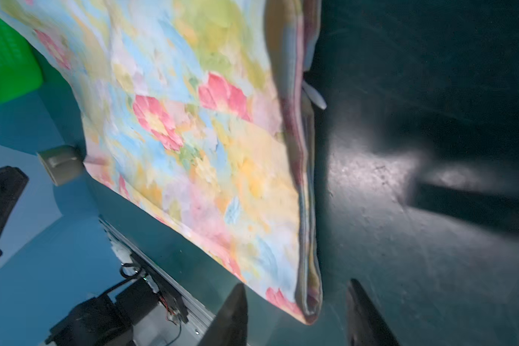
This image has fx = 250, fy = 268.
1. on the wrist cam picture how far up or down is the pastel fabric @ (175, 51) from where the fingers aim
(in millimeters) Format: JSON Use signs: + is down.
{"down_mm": -74}
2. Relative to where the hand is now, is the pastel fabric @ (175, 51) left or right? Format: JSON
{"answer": "left"}
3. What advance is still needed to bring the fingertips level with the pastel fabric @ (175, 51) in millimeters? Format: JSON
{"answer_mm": 67}
